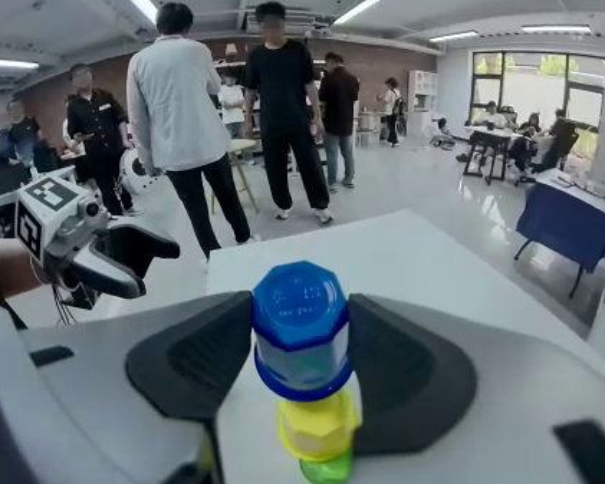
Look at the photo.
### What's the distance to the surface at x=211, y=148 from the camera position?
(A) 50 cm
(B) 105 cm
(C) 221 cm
B

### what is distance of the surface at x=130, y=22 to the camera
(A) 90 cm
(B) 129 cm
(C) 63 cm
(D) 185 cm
D

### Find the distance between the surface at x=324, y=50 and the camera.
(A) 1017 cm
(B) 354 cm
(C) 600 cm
B

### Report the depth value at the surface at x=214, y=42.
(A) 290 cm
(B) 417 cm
A

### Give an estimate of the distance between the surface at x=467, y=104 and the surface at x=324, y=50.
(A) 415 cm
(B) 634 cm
A

